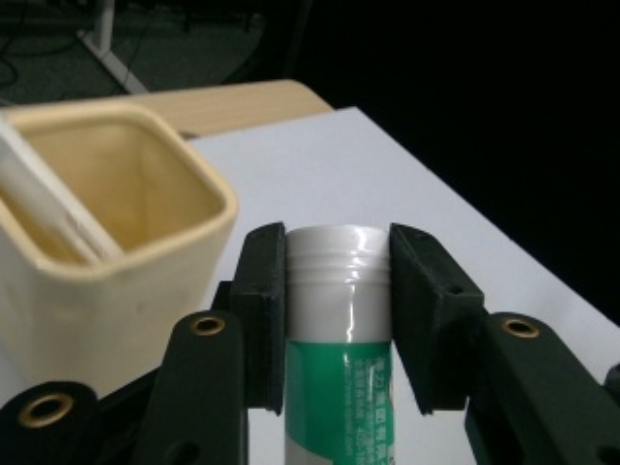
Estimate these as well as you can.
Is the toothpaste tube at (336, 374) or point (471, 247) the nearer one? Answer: toothpaste tube at (336, 374)
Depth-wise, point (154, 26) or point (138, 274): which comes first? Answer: point (138, 274)
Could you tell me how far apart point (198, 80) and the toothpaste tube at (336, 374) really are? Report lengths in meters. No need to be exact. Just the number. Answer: 1.95
